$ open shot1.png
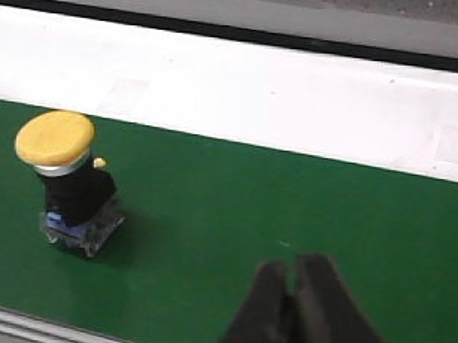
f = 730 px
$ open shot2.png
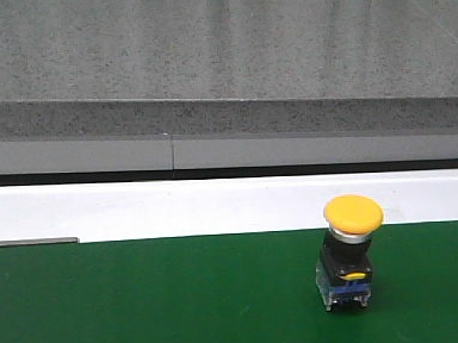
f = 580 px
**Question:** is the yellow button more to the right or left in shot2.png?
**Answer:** right

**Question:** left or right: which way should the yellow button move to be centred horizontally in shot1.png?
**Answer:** right

